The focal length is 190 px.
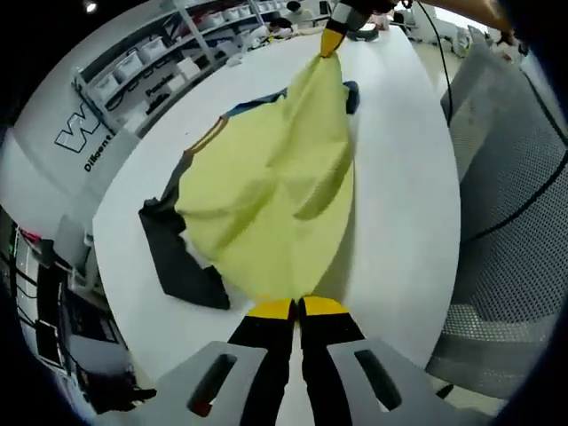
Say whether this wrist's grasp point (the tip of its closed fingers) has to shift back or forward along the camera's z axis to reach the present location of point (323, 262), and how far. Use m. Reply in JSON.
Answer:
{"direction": "forward", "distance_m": 0.025}

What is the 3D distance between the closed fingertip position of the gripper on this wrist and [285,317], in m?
0.039

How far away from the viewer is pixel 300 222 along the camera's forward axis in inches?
6.98

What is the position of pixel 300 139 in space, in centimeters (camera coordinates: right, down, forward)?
(1.6, -9.4, 23.1)

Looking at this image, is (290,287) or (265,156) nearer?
(290,287)

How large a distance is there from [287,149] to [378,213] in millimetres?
134

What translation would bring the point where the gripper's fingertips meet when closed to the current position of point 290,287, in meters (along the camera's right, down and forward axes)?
(0.005, 0.008, 0.015)

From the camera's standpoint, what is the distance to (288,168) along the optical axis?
212 millimetres

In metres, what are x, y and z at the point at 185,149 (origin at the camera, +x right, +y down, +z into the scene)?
(-0.248, -0.152, 0.388)

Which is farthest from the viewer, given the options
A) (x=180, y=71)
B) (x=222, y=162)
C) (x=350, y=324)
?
(x=180, y=71)

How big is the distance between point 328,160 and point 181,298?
235 millimetres

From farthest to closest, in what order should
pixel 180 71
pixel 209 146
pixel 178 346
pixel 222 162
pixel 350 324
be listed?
pixel 180 71
pixel 209 146
pixel 222 162
pixel 178 346
pixel 350 324

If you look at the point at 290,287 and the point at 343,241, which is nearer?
the point at 290,287

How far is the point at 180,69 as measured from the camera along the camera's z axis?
1538mm

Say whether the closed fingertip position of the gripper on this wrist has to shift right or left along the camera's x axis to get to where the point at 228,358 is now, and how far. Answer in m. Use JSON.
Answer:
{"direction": "left", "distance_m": 0.020}

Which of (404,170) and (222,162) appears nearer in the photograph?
(404,170)

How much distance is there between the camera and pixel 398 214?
0.542ft

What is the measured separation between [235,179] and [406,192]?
20.5 centimetres

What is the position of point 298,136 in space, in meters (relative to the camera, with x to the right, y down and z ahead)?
(0.014, -0.100, 0.233)

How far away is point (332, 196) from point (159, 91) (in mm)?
2991

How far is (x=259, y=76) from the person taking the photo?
1.650 feet

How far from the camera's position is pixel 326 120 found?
0.223m

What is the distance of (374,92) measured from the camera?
27.5 centimetres

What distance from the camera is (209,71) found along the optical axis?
6.821 feet

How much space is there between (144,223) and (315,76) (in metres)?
0.357

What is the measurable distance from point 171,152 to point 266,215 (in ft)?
1.314

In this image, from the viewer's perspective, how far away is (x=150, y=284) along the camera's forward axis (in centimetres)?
22.3
